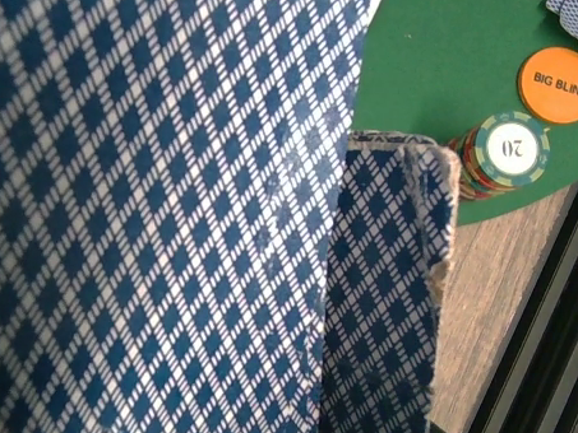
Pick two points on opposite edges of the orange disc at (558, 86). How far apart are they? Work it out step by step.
Actual size ≈ 4.8 cm
Edge pixels: (558, 47), (558, 122)
Size in pixels = 122 - 47 = 75 px
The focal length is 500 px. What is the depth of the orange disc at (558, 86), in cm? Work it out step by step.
Distance = focal length · actual size / size in pixels = 500 · 4.8 / 75 = 32.0 cm
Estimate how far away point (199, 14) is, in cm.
4.9
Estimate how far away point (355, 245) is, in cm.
6.1
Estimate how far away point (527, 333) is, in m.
0.298
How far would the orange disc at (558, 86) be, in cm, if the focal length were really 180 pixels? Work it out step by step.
Distance = focal length · actual size / size in pixels = 180 · 4.8 / 75 = 11.5 cm
